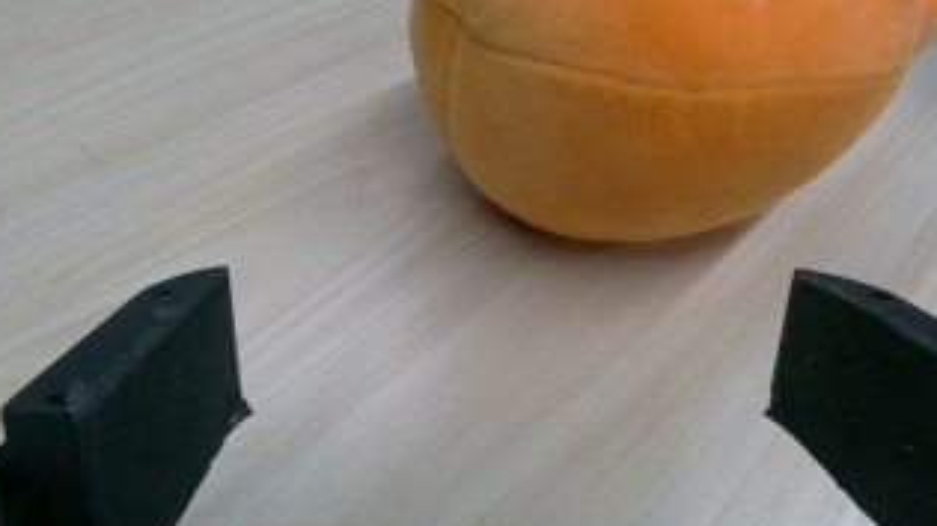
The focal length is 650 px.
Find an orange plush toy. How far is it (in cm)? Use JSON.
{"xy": [664, 43], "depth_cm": 14.0}
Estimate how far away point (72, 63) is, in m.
0.265
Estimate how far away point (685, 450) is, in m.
0.165
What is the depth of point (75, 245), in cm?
20.1
